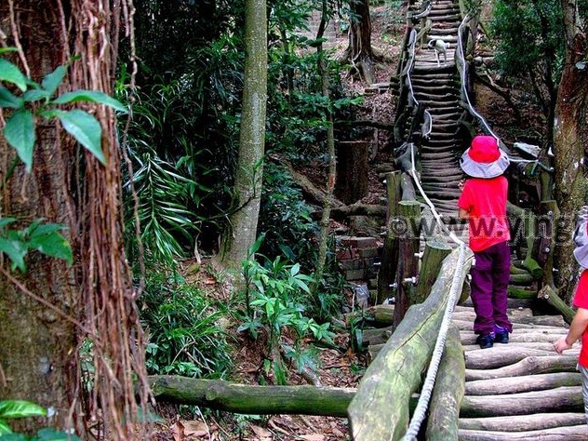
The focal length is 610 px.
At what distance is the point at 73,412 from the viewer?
1.74 m

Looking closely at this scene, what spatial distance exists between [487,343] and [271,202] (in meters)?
3.35

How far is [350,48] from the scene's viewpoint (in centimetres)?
1592

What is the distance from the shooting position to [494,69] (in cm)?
1417

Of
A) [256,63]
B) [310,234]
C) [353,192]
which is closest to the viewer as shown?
[256,63]

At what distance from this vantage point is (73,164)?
67.3 inches

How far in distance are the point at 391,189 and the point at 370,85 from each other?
8511 millimetres

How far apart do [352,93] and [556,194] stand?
7342 millimetres

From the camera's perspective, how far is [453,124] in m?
12.0

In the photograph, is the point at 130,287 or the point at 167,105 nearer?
the point at 130,287

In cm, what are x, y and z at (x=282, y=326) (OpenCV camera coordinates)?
(-10, 95, 548)

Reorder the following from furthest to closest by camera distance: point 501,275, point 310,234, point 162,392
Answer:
1. point 310,234
2. point 501,275
3. point 162,392

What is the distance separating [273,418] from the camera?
498 centimetres

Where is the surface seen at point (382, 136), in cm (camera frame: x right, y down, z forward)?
(215, -204, 1470)

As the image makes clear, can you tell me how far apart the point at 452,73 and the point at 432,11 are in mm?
4012

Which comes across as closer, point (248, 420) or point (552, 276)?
point (248, 420)

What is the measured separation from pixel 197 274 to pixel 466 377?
266cm

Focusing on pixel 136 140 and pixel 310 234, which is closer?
pixel 136 140

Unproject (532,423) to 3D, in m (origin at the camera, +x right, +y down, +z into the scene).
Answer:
(1.43, 1.21, 3.61)

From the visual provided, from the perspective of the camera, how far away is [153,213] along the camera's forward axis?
15.8ft

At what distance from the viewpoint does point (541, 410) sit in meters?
3.84

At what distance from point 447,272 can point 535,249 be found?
310 centimetres

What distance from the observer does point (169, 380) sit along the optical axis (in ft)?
10.5
